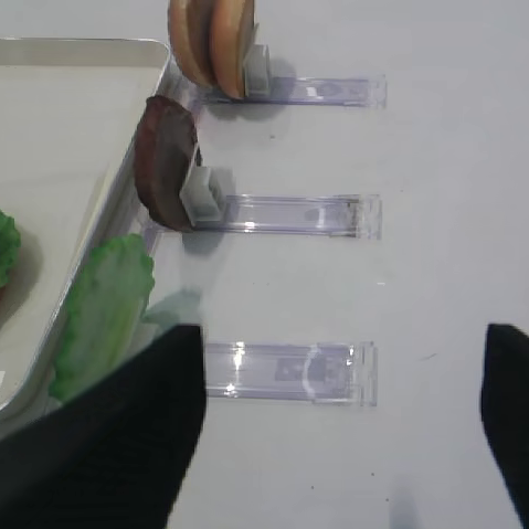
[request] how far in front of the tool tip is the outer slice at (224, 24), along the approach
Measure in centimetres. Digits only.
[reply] 31
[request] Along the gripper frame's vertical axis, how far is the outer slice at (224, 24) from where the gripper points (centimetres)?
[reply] up: 7
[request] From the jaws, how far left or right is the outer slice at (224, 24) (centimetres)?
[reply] left: 8
